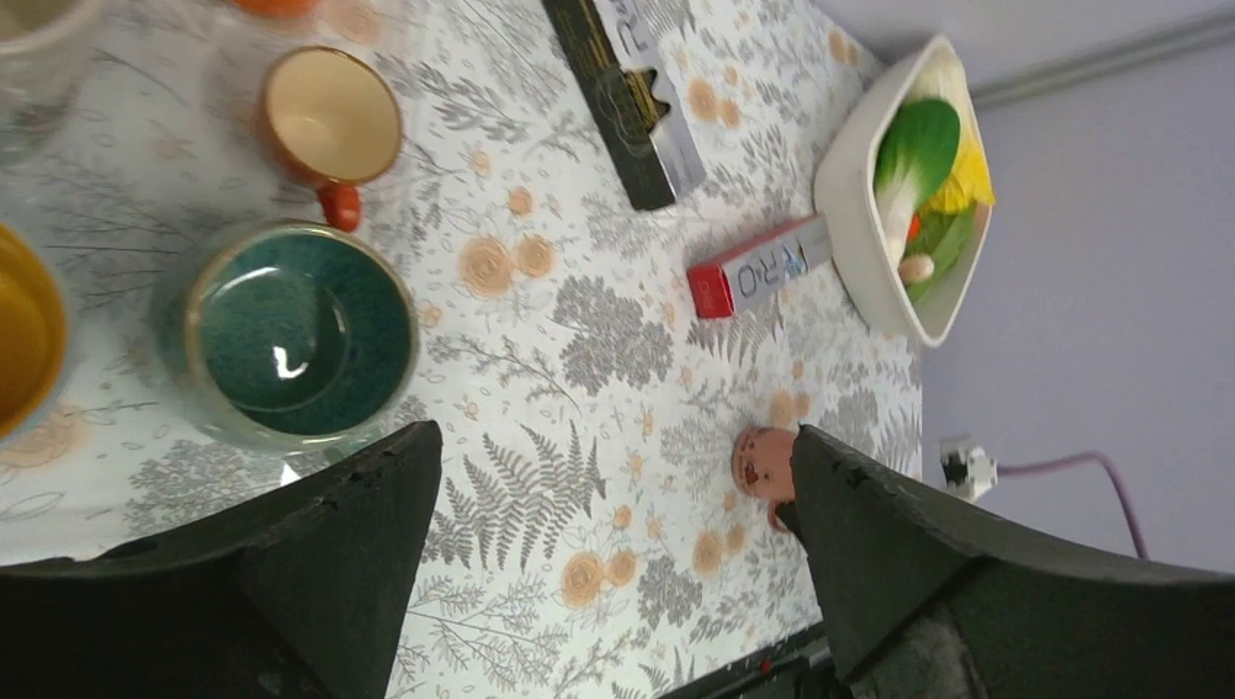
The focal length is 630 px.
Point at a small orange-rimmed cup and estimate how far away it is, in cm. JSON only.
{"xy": [328, 108], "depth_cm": 29.4}
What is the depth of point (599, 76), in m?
0.46
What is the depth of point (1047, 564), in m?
0.07
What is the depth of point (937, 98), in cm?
74.1
